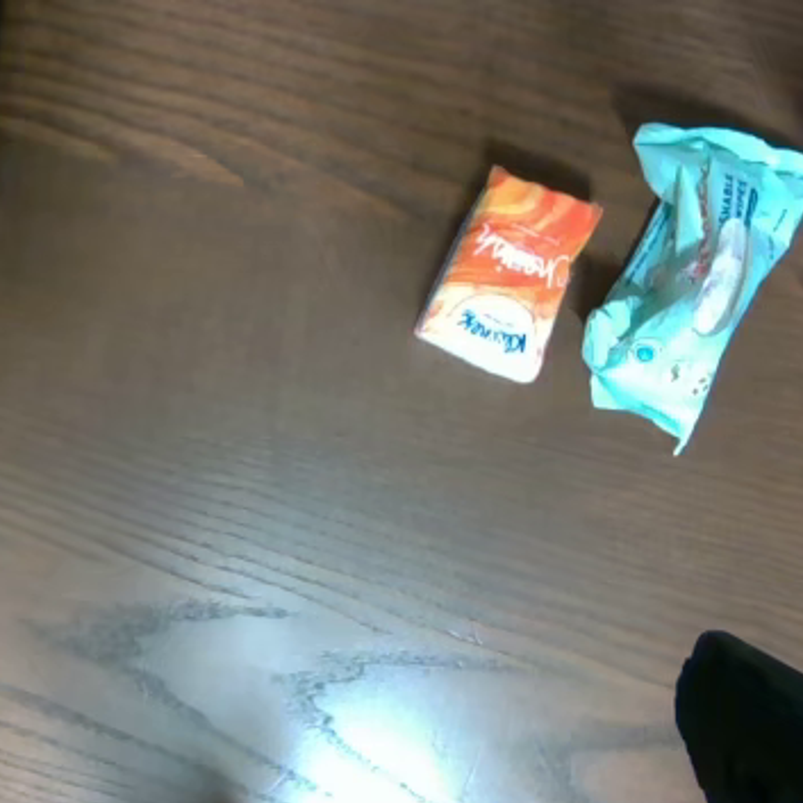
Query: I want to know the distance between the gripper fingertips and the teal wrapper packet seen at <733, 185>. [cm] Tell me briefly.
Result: I'd put it at 26.1 cm.
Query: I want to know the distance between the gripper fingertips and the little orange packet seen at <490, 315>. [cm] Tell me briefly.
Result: I'd put it at 21.4 cm.
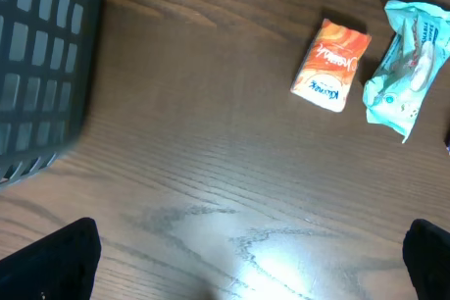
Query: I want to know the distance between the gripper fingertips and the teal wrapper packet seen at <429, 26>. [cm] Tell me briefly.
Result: I'd put it at 26.2 cm.
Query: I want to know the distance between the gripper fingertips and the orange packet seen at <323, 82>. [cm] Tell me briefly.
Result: I'd put it at 21.4 cm.
